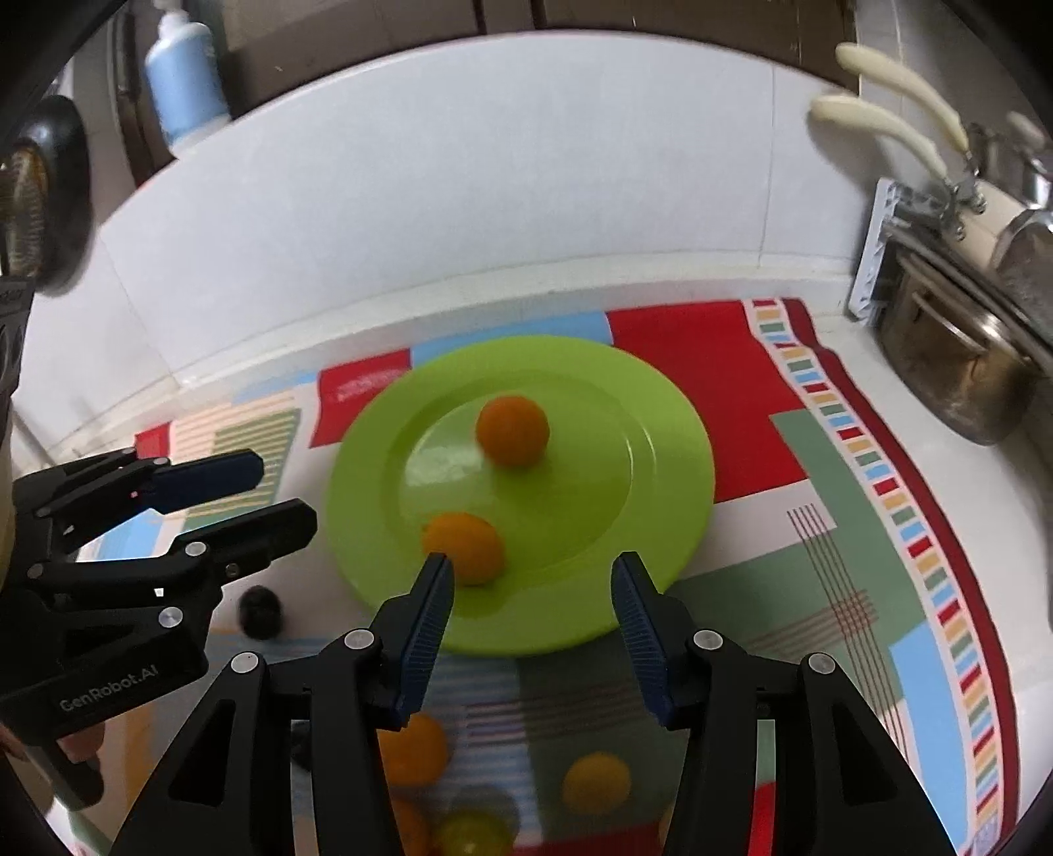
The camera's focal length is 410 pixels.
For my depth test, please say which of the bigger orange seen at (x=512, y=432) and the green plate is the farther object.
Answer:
the green plate
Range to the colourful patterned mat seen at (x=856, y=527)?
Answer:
17.8 centimetres
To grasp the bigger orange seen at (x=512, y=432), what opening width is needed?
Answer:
4.1 centimetres
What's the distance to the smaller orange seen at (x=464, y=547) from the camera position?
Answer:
17.0 centimetres
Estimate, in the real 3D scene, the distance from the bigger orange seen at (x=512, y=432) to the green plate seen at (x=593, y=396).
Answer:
6.7 centimetres
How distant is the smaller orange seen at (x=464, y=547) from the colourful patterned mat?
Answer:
21.9 centimetres
